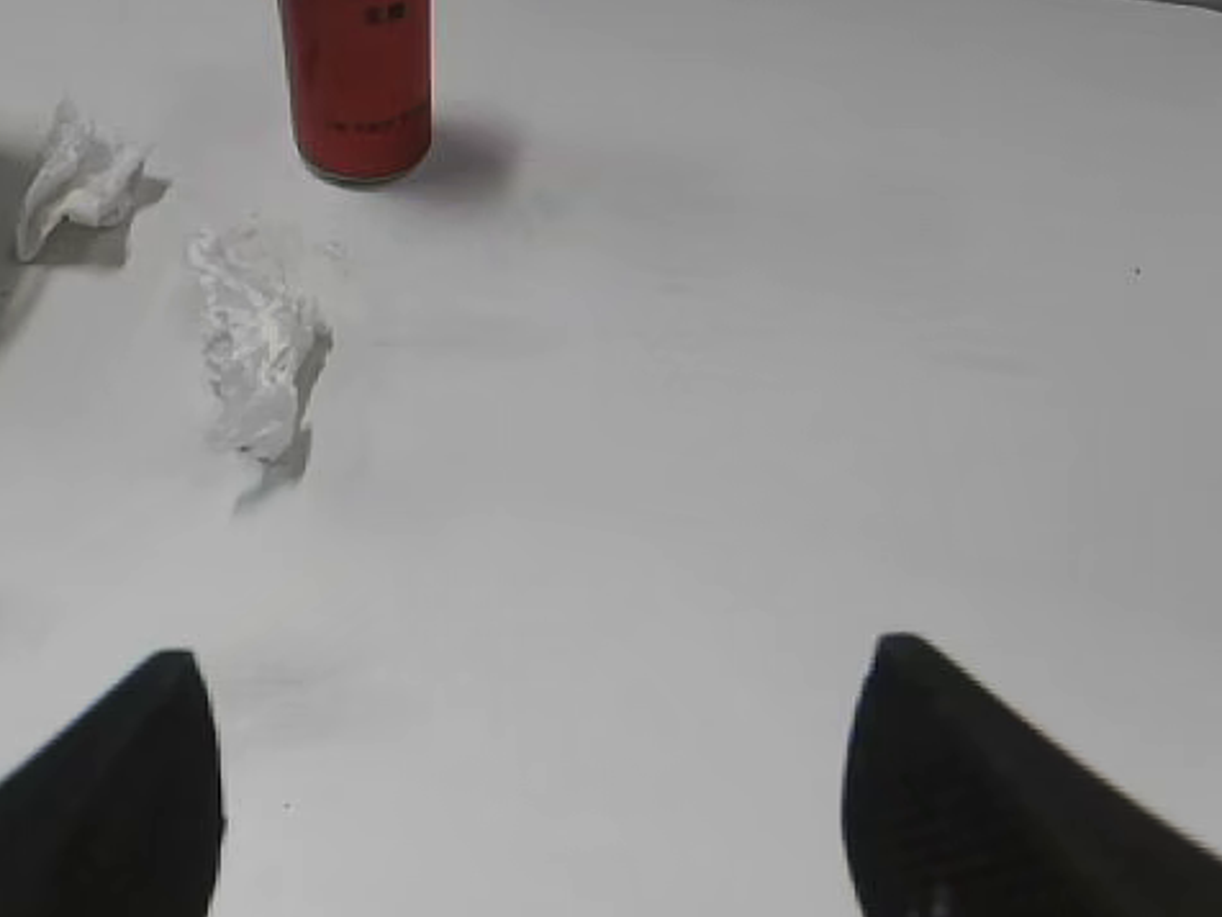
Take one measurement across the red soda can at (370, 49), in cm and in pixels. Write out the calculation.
Real size ≈ 5.2 cm
Opposite edges: (286, 52), (433, 48)
Size in pixels = √((433 - 286)² + (52 - 48)²) = 147 px
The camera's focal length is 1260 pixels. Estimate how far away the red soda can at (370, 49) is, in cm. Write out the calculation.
Distance from the camera = focal length × real size / size in pixels = 1260 × 5.2 / 147 = 44.6 cm
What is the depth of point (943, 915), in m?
0.099
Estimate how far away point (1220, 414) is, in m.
0.431
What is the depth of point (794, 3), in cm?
58.4
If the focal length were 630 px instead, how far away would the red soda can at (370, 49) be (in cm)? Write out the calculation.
Distance from the camera = focal length × real size / size in pixels = 630 × 5.2 / 147 = 22.3 cm
